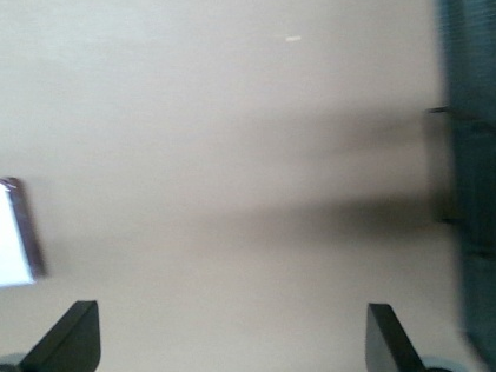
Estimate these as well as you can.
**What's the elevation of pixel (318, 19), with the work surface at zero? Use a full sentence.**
Relative to the work surface, the height of pixel (318, 19) is 0 millimetres.

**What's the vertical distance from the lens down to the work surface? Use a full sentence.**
The camera is 347 millimetres above the work surface.

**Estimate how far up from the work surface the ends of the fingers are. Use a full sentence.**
To bring its tips level with the work surface, the hand must descend 197 millimetres.

